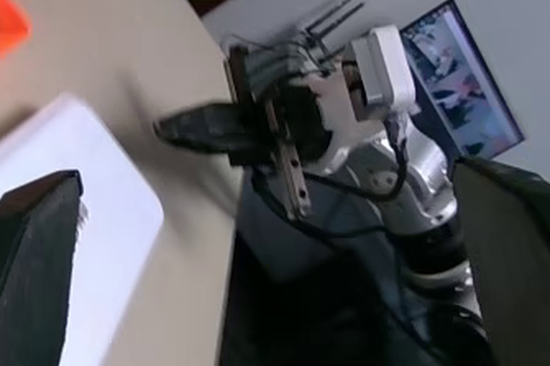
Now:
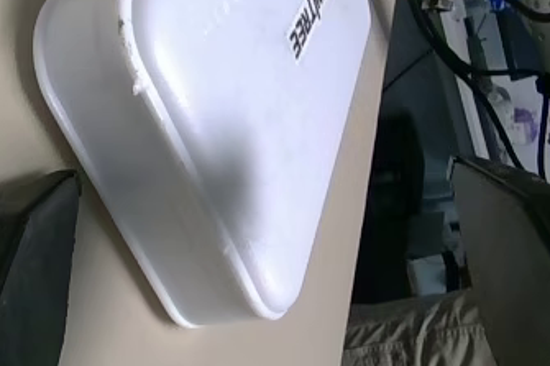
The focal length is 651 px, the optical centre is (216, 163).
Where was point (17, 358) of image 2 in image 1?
on the gripper
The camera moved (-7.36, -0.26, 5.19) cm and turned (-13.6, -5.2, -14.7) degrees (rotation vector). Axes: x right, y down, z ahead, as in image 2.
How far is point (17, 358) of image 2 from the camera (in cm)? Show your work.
Match in image 1: it moves with the camera, so can't triangulate
Depth ≈ 8.9 cm
